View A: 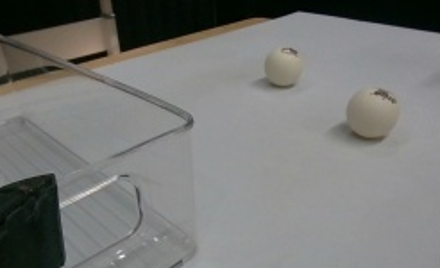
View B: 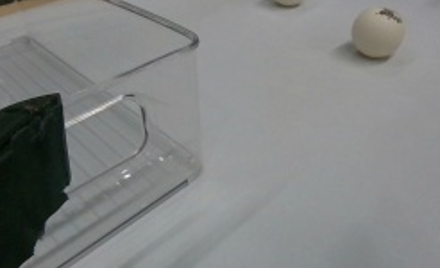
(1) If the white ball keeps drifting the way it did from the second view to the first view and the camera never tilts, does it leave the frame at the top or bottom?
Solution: bottom
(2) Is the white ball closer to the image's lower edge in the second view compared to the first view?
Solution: no
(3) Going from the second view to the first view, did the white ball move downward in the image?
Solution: yes
